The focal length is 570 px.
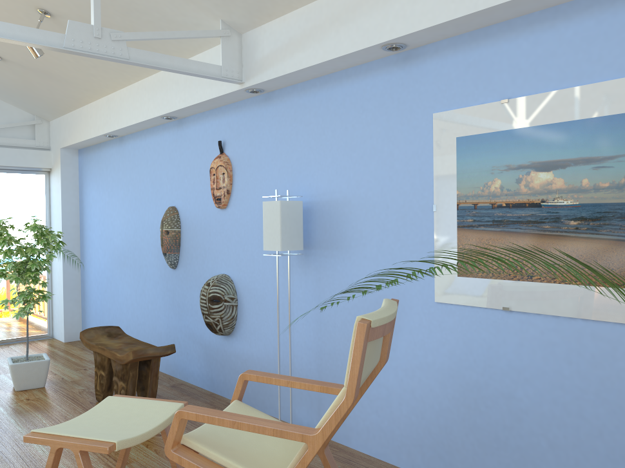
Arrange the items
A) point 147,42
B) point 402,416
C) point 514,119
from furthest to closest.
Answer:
point 147,42 > point 402,416 > point 514,119

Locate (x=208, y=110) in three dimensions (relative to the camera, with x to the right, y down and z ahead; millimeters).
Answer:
(-806, -958, 4420)

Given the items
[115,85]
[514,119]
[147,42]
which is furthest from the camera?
[115,85]

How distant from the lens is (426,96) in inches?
113

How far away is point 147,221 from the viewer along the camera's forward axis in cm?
526

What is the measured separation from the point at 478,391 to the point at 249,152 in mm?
2243

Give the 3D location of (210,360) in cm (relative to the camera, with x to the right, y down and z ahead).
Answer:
(-80, 99, 448)

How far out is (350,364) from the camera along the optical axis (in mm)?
1962

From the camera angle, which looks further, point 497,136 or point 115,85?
point 115,85

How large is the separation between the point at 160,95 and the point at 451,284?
2947 millimetres

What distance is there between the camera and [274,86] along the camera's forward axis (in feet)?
12.1

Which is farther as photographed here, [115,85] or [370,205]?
[115,85]

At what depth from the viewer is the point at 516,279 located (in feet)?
8.28

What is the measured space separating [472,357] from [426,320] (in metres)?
0.30

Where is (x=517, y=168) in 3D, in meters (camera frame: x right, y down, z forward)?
(0.90, -0.29, 2.51)

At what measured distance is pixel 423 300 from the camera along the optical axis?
115 inches

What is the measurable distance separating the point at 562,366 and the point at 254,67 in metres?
2.48

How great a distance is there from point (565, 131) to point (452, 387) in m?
1.30

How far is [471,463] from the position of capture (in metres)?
2.72

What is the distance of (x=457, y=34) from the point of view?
8.92 ft

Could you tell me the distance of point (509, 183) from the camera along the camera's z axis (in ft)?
8.32

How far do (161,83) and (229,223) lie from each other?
4.33 feet

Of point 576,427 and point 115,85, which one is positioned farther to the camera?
point 115,85
